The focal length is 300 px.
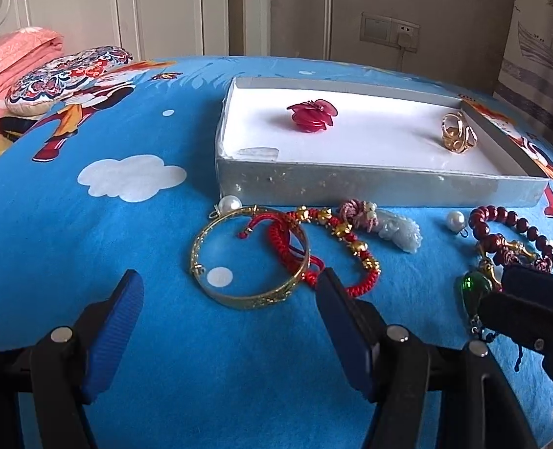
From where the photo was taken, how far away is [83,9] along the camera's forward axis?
71.7cm

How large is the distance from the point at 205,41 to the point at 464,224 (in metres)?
0.882

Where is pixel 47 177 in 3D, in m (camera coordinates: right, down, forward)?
(-0.189, -0.036, 0.196)

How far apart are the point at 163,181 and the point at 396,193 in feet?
0.523

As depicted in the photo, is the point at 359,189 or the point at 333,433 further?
the point at 359,189

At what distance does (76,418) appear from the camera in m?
0.043

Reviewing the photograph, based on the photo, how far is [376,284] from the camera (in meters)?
0.150

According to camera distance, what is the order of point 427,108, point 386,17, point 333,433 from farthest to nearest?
point 386,17, point 427,108, point 333,433

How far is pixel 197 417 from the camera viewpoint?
0.316 feet

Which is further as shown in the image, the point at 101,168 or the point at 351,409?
the point at 101,168

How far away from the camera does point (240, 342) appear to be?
0.403ft

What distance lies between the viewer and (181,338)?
12.1 cm

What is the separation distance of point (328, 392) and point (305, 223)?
98 millimetres

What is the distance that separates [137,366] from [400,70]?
3.076 ft

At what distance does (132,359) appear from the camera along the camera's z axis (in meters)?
0.110

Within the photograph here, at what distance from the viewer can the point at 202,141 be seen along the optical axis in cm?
24.6

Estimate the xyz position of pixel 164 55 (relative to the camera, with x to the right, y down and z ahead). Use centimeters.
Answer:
(-35.2, -55.0, 82.1)

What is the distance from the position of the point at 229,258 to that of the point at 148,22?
0.964m

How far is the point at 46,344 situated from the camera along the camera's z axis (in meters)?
0.060

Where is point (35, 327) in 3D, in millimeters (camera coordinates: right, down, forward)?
(-115, 55, 108)

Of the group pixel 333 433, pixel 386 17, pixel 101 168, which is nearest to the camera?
pixel 333 433

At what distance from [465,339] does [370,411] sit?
0.064 m

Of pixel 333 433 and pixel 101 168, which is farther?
pixel 101 168
